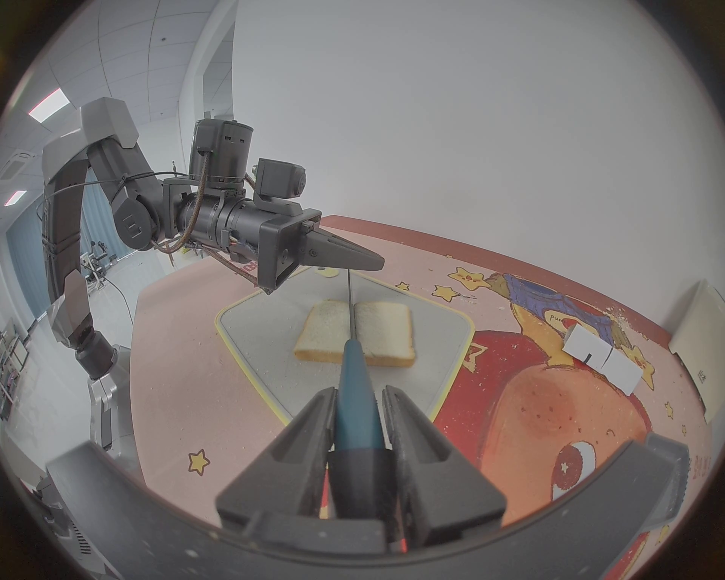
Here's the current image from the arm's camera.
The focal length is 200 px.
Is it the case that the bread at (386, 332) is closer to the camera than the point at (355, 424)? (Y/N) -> N
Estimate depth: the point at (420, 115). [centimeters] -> 33.4
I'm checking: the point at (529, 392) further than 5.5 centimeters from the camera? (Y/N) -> Y
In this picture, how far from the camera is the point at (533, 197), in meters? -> 0.276
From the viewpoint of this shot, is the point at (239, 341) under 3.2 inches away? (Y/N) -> N
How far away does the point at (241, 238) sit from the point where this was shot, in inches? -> 5.8
